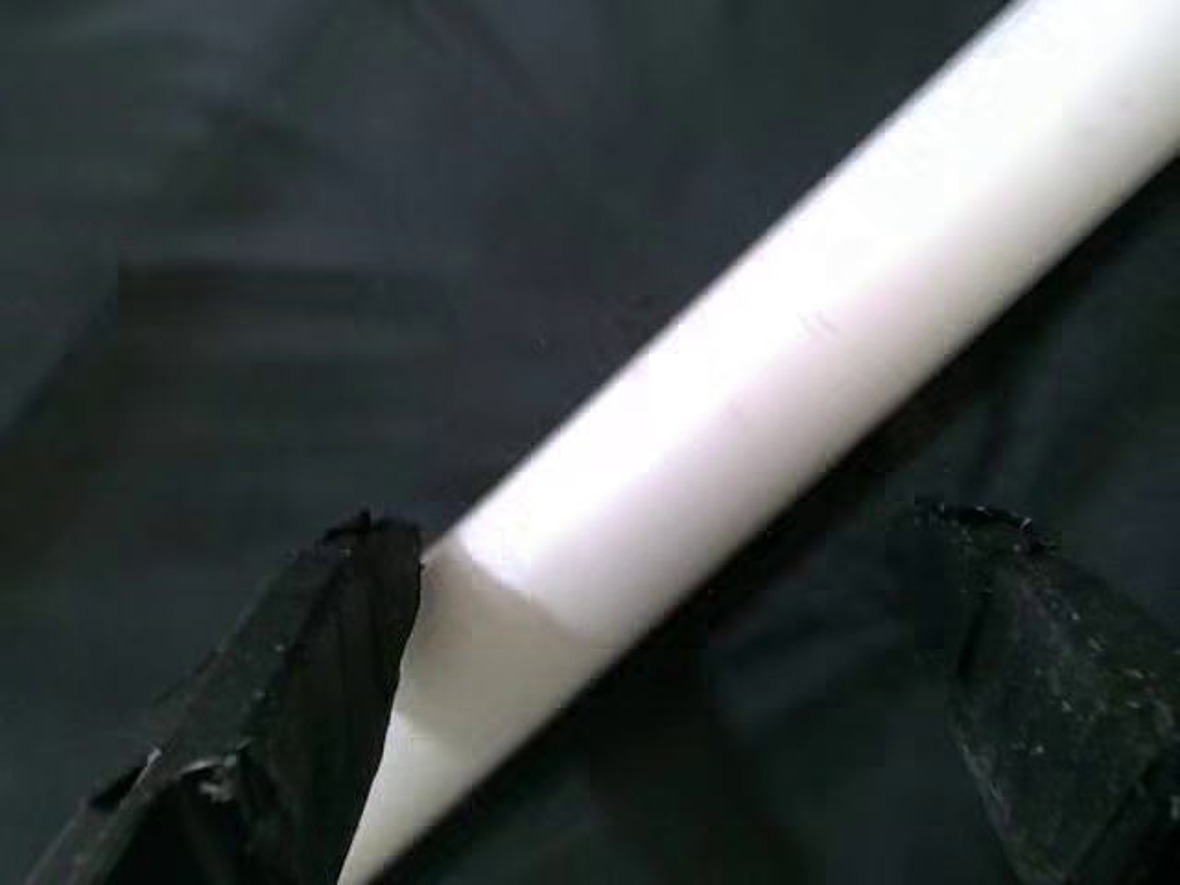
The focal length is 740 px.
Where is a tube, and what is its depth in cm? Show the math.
Pixel: (1051, 118)
Edge pixels: (663, 333), (805, 488)
Size in pixels = √((805 - 663)² + (488 - 333)²) = 210 px
Real size ≈ 3.0 cm
Distance = focal length · real size / size in pixels = 740 · 3.0 / 210 = 10.6 cm
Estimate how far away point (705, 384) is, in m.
0.101
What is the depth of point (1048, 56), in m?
0.102
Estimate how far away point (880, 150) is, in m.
0.105
